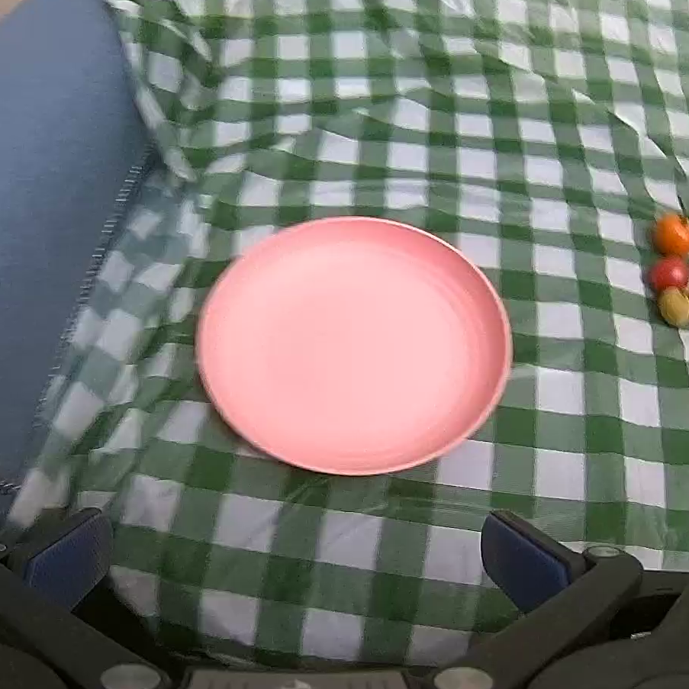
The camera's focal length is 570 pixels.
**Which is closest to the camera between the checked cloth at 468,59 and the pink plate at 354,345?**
the pink plate

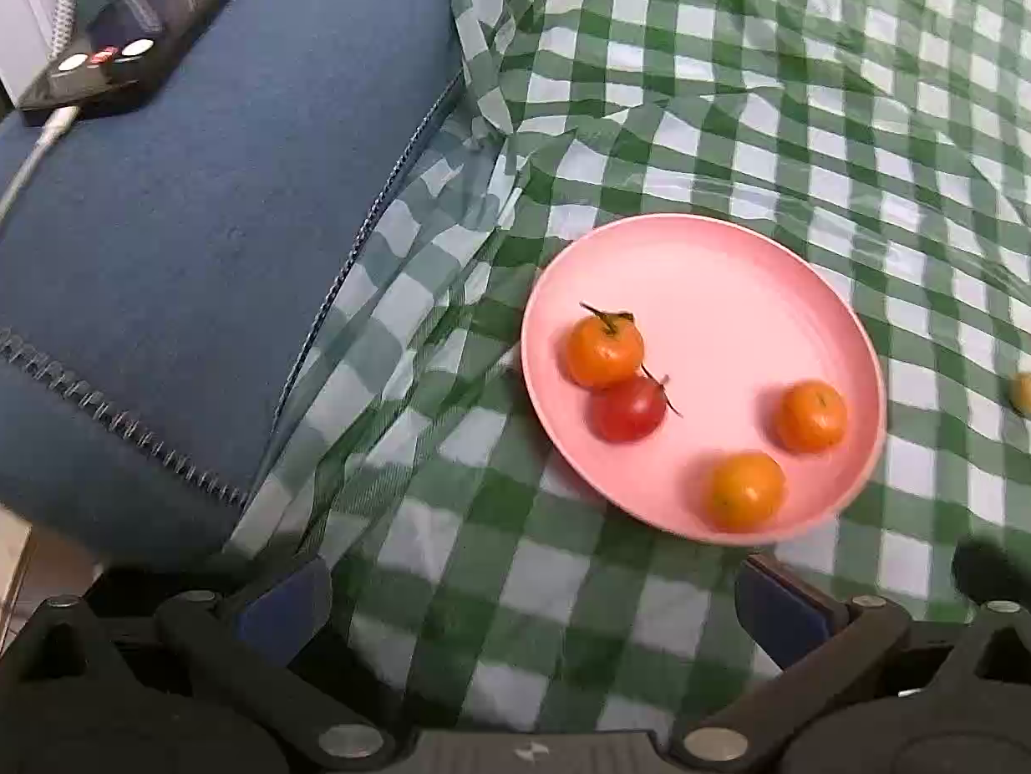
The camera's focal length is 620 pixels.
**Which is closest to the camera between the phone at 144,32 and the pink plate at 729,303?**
the phone

